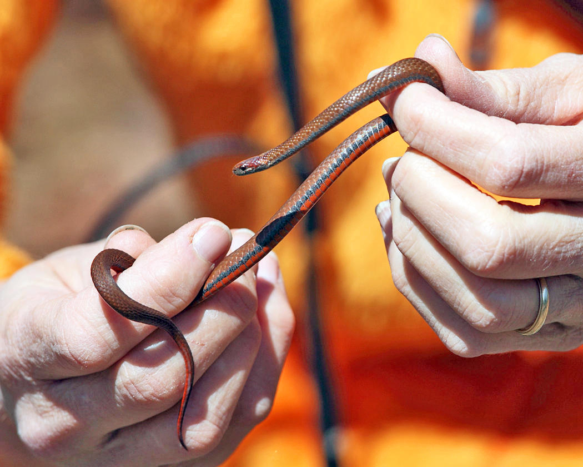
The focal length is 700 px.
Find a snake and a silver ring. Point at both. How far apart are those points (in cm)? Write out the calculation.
Snake: at (286, 212), depth ≈ 20.7 cm
Silver ring: at (541, 310), depth ≈ 19.1 cm
Gap across the image ≈ 7.5 cm
Depth gap = 20.7 - 19.1 = 1.6 cm
Total distance = √(gap across the image² + depth gap²) = √(7.5² + 1.6²) = 7.7 cm
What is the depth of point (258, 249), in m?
0.20
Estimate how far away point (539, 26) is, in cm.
26.1
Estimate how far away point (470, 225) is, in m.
0.18
